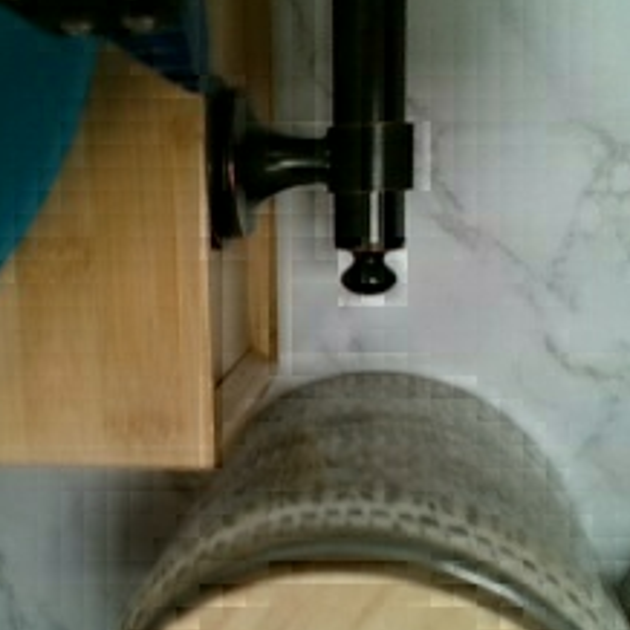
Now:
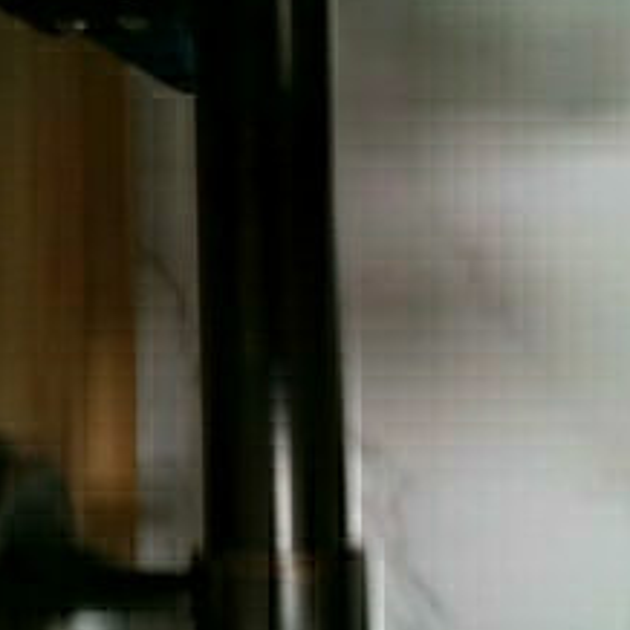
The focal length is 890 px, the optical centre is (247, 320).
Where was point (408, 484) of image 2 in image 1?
[443, 130]
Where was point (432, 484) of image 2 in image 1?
[457, 129]
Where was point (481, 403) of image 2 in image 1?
[491, 76]
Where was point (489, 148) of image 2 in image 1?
out of view
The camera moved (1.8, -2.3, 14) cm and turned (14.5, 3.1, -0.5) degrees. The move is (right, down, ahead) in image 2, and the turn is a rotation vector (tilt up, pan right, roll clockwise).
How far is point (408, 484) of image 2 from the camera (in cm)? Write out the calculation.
Same point in image 1: (443, 130)
Lens distortion: small
Corrected for the turn = (443, 130) rotated by (-14.5, -3.1, 0.5) degrees = (390, 360)
Parallax in y = 360 - 484 = -124 px
Pixels from centre = 360 - 320 = 40 px
Depth = (focal length · move down - pixels from centre · move ahead) / parallax = (890 · (-2.3) - 40 · 14) / (-124) = (-2047 - 560) / (-124) = -2607 / (-124) = 21.0 cm
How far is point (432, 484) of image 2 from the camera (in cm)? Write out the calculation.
Same point in image 1: (457, 129)
Lens distortion: small
Corrected for the turn = (457, 129) rotated by (-14.5, -3.1, 0.5) degrees = (403, 360)
Parallax in y = 360 - 484 = -124 px
Pixels from centre = 360 - 320 = 40 px
Depth = (focal length · move down - pixels from centre · move ahead) / parallax = (890 · (-2.3) - 40 · 14) / (-124) = (-2047 - 560) / (-124) = -2607 / (-124) = 21.0 cm
